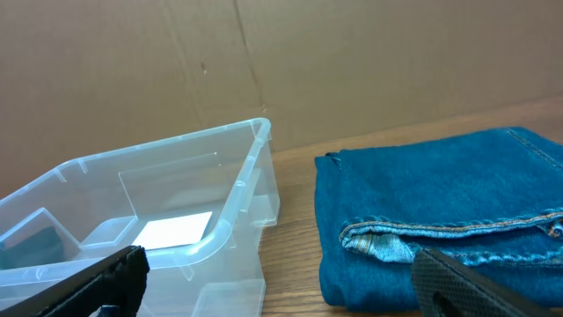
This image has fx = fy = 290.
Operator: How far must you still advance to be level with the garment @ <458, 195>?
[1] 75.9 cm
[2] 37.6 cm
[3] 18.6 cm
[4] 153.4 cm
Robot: 3
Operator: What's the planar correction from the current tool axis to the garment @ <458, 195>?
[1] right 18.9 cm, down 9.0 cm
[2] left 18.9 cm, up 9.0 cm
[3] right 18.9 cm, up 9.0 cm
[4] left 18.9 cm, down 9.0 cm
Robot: 1
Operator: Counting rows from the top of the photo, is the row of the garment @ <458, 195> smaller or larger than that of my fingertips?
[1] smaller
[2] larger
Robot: 1
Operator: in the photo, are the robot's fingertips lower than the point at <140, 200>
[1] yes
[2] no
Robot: 1
